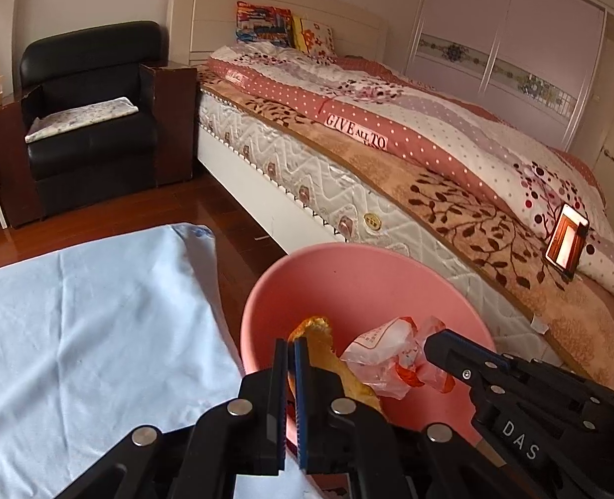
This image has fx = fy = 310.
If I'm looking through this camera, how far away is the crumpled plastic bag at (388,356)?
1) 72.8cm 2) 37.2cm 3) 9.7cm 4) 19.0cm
4)

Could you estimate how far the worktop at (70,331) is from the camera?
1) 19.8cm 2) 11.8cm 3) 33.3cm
1)

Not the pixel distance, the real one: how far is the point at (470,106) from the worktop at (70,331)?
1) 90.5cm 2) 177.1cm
2)

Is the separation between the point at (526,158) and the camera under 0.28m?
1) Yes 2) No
2)

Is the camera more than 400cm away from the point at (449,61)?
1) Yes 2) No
2)

